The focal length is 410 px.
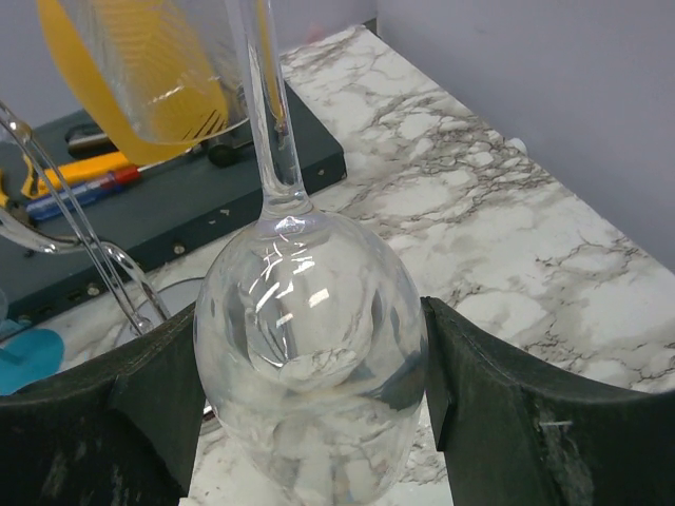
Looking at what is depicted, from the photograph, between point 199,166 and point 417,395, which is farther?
point 199,166

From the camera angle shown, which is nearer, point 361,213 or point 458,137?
point 361,213

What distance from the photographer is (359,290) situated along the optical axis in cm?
10.0

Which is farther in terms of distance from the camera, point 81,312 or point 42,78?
point 42,78

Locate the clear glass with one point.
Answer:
[306,358]

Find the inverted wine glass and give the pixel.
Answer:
(306,316)

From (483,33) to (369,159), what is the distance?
0.207m

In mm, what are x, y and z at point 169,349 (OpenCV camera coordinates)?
(-42, 23, 101)

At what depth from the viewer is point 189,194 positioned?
1.439ft

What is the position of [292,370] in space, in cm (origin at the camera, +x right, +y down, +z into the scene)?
(-1.1, 2.7, 9.6)

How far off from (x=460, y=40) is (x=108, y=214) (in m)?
0.482

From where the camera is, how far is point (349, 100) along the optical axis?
569mm

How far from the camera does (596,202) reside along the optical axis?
0.446 metres

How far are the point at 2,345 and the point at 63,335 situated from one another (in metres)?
0.061

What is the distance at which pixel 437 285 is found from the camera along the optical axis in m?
0.391

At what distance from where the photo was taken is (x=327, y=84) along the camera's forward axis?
0.597m

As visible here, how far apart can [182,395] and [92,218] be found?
0.404 meters

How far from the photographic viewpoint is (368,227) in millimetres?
440

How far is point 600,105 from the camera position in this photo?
0.396 metres
